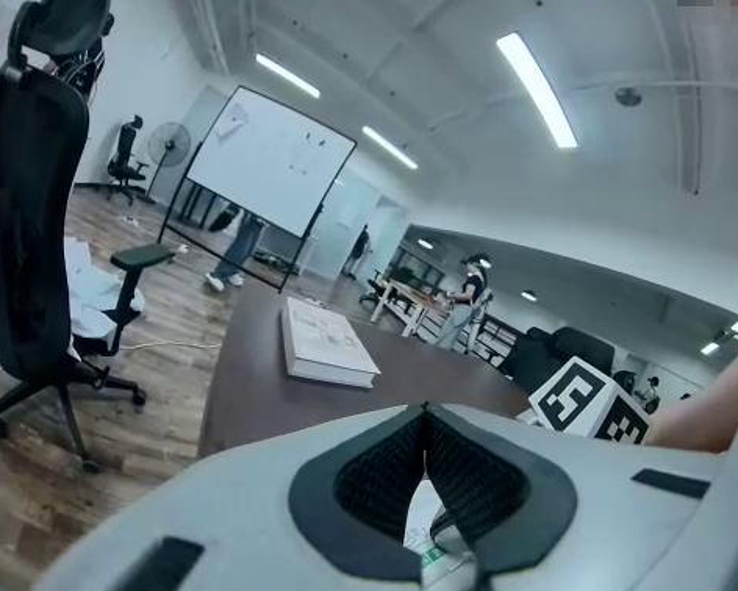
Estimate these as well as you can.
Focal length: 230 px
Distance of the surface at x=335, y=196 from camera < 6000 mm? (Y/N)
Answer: Y.
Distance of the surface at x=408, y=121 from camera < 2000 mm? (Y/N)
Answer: N.
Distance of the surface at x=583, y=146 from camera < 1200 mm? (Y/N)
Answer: N.
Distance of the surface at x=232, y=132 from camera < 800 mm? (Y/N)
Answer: N.
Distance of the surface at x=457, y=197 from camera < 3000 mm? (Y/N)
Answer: N.
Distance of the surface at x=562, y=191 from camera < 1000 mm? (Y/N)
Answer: N.
